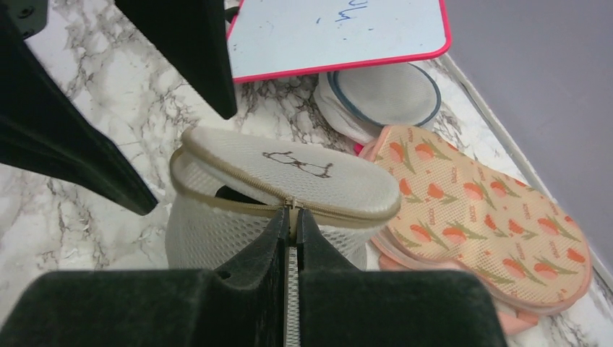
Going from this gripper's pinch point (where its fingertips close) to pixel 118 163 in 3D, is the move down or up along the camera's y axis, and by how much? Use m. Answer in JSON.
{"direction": "up", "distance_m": 0.022}

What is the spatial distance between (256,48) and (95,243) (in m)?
0.300

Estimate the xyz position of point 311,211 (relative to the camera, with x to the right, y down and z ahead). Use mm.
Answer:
(2, 17, 153)

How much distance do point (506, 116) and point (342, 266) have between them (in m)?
0.608

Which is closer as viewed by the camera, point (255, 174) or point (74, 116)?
point (74, 116)

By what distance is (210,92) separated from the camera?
0.162m

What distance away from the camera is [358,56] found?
1.188 ft

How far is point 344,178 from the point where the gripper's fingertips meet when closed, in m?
0.066

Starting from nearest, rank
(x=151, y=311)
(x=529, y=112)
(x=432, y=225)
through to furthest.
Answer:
(x=151, y=311)
(x=432, y=225)
(x=529, y=112)

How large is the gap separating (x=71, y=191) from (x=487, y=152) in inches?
22.57

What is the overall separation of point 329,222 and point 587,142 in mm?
498

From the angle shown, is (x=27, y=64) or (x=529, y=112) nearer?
(x=27, y=64)

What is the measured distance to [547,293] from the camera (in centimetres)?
35.3

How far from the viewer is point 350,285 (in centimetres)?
3.3

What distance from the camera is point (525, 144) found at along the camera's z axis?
53.5 centimetres

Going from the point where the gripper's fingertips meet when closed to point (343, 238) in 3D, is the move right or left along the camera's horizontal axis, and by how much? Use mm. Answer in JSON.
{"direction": "right", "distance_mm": 25}

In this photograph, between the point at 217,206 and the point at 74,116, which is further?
the point at 217,206

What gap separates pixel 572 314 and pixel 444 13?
0.404 metres

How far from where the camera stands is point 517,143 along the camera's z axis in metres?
0.546

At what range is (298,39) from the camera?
0.410 m

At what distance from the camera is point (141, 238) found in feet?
1.024

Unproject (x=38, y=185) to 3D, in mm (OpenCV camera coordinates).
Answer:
(-275, 10, 315)

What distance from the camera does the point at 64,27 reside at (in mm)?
432

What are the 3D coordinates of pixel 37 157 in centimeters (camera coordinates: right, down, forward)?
(-10.1, -0.7, 11.5)

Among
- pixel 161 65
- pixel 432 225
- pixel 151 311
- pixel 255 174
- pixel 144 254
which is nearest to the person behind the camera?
pixel 151 311

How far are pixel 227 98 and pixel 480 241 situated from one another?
35.2cm

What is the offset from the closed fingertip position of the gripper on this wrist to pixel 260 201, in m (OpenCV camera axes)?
(-0.017, -0.006, 0.006)
